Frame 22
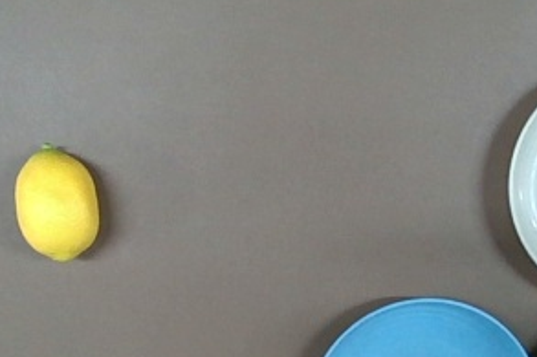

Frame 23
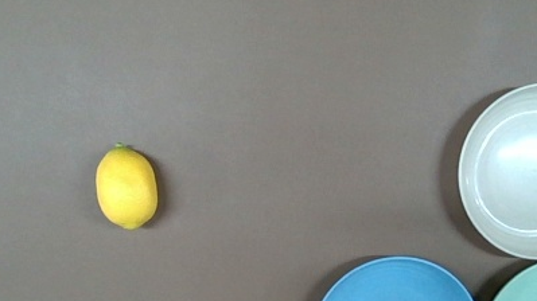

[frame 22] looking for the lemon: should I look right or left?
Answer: Left
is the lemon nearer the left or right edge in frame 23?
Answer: Left
